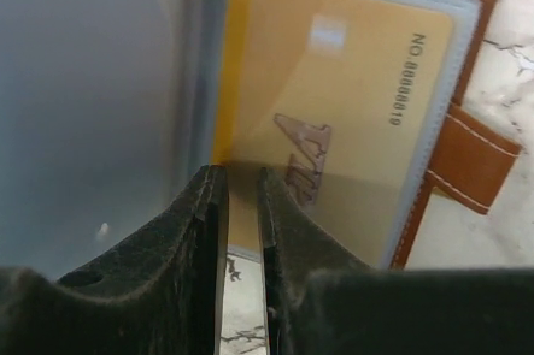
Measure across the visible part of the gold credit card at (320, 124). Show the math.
True span ~ 5.2 cm
Endpoints: (219, 102), (416, 146)
Span in the image = sqrt((416 - 219)**2 + (146 - 102)**2) = 202 px
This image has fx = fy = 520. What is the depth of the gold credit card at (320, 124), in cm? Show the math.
Depth = focal length * true span / span in the image = 520 * 5.2 / 202 = 13.4 cm
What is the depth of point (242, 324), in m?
0.187
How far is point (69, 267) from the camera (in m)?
0.125
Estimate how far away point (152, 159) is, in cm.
13.8
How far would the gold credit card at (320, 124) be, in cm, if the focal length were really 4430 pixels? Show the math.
Depth = focal length * true span / span in the image = 4430 * 5.2 / 202 = 114.0 cm
